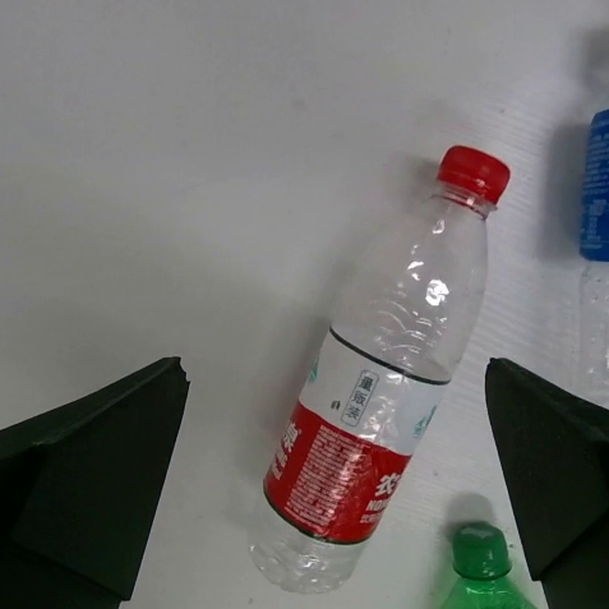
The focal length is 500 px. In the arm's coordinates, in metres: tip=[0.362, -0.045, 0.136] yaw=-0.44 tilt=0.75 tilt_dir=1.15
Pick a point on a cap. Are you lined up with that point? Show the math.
Cap: at (470, 169)
Going straight down, the gripper lands at: (344, 323)
Offset right in the image ≈ 0.057 m
Offset up in the image ≈ 0.069 m
Image right, in the arm's axes = (cos(yaw), sin(yaw)) = (cos(-0.44), sin(-0.44)) = (0.905, -0.426)
Image up, in the arm's axes = (-sin(yaw), cos(yaw)) = (0.426, 0.905)
Move = offset right × image right + offset up × image up = 0.057 × (0.905, -0.426) + 0.069 × (0.426, 0.905) = (0.081, 0.038) m
New position = tip + move = (0.362, -0.045) + (0.081, 0.038) = (0.443, -0.007) m
Length of the move = √(0.081² + 0.038²) = 0.089 m
Lined up (within 0.02 m)? 0.089 ≥ 0.02, so no
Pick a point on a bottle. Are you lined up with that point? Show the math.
Bottle: at (391, 354)
Going straight down, the gripper lands at: (344, 323)
Offset right in the image ≈ 0.022 m
Offset up in the image ≈ -0.013 m
Image right, in the arm's axes = (cos(yaw), sin(yaw)) = (cos(-0.44), sin(-0.44)) = (0.905, -0.426)
Image up, in the arm's axes = (-sin(yaw), cos(yaw)) = (0.426, 0.905)
Move = offset right × image right + offset up × image up = 0.022 × (0.905, -0.426) + (-0.013) × (0.426, 0.905) = (0.014, -0.021) m
New position = tip + move = (0.362, -0.045) + (0.014, -0.021) = (0.376, -0.066) m
Length of the move = √(0.014² + (-0.021)²) = 0.025 m
Lined up (within 0.02 m)? 0.025 ≥ 0.02, so no
